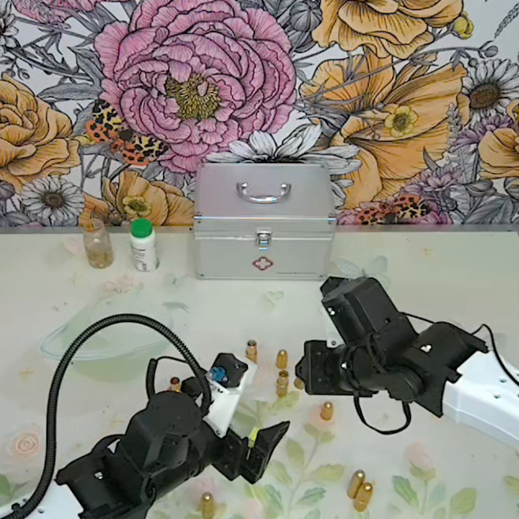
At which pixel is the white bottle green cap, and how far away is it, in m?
(142, 235), 1.113 m
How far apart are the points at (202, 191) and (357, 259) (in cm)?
34.2
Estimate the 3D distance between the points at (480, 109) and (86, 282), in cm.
79.6
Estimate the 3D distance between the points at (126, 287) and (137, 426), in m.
0.588
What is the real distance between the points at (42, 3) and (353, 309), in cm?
68.3
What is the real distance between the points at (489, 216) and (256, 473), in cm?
85.7
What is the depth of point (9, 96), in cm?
103.7
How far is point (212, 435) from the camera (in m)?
0.687
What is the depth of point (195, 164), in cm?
114.5
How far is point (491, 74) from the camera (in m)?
1.016
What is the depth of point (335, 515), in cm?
87.4
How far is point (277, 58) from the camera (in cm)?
98.7
